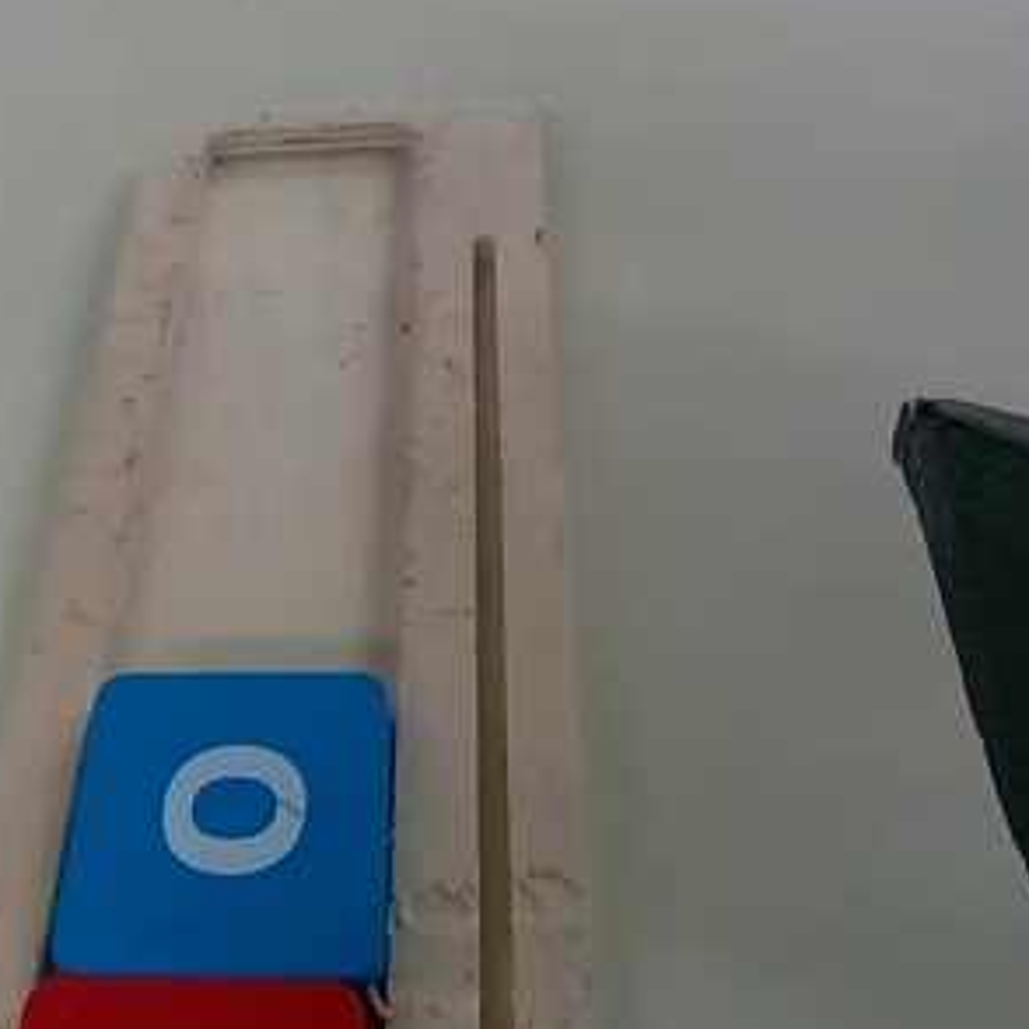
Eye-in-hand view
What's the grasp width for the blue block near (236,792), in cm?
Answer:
~3.2 cm.
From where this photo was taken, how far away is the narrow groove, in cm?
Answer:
~12.8 cm.
